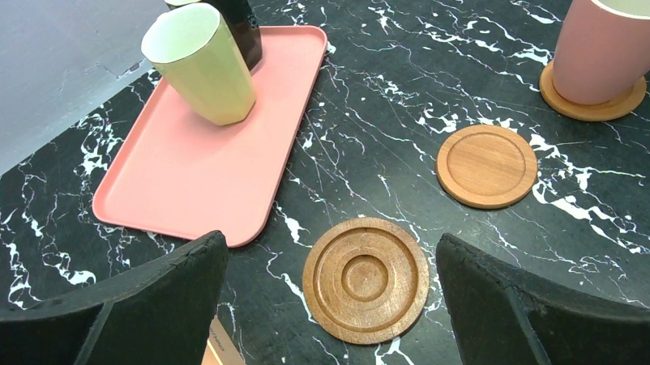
(1) how much left or right till im lined up with the ringed coaster at 599,112
(a) 25.0 centimeters to the right
(b) 25.0 centimeters to the left
Solution: (a)
(2) Measure the gap from the fingertips to the yellow-green cup.
(a) 42.1 centimeters
(b) 65.9 centimeters
(c) 27.0 centimeters
(d) 17.3 centimeters
Solution: (c)
(3) distance left right from fingers to the pink tray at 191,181?
(a) 16.1 centimeters to the left
(b) 16.1 centimeters to the right
Solution: (a)
(4) How much further along its pointing direction must the tool tip go to reach the level of the pink tray?
(a) 29.6 centimeters
(b) 7.1 centimeters
(c) 18.4 centimeters
(d) 11.5 centimeters
Solution: (c)
